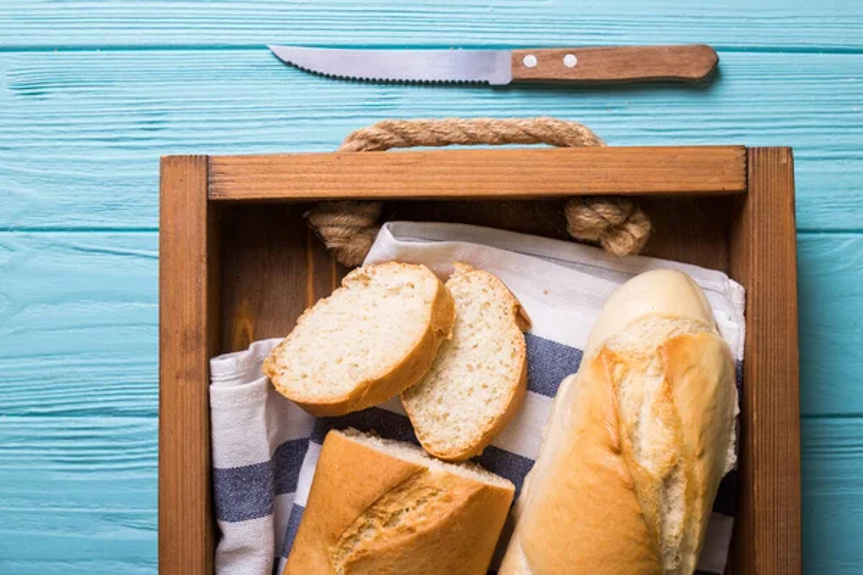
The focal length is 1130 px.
**Please compute the straight-line distance between pixel 781,252 and the bread slice at 472,370.
A: 10.2 inches B: 17.3 inches C: 6.0 inches**
C

**Give the depth of the serrated knife relative to the camera.
A: 12.5 inches B: 22.5 inches C: 7.0 inches**
B

**Is it more than 50 inches from the camera to the bread slice at 472,370?
A: No B: Yes**
A

**what is distance between the serrated knife at 511,66 and the wooden tray side panel at 482,176
A: 1.6 inches B: 0.8 inches C: 0.4 inches D: 3.3 inches**
D

